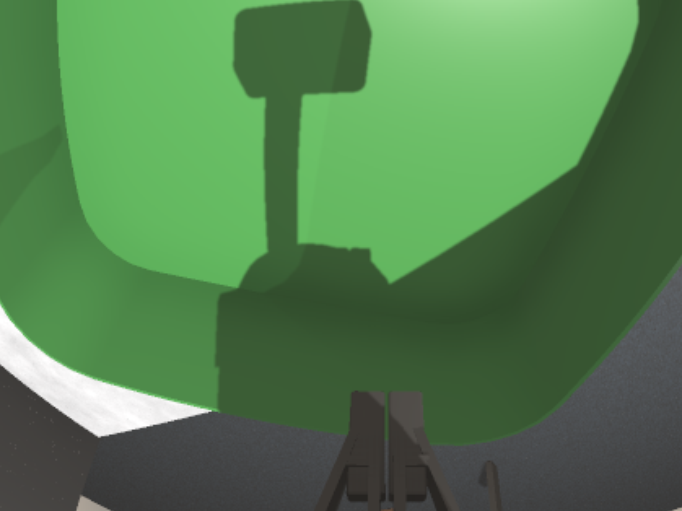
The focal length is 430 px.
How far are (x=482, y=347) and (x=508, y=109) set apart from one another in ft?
0.438

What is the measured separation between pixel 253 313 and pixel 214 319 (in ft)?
0.075

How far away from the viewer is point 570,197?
0.617 ft

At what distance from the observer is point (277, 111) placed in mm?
180

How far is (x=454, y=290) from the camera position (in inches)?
9.27

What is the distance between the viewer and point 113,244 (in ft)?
0.791

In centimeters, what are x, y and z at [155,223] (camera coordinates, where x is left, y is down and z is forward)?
(10.5, -1.8, 22.7)

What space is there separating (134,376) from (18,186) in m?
0.110

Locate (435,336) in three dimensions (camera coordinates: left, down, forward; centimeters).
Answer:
(-5.6, 4.8, 24.6)

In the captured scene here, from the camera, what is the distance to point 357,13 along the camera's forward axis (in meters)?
0.149

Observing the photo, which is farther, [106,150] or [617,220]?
[106,150]

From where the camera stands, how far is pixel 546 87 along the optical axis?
0.513 ft

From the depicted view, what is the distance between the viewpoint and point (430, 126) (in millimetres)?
176

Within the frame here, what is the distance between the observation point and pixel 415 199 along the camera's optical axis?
0.201 m

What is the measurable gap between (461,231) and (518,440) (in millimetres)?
1720

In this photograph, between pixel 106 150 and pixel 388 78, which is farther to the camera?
pixel 106 150
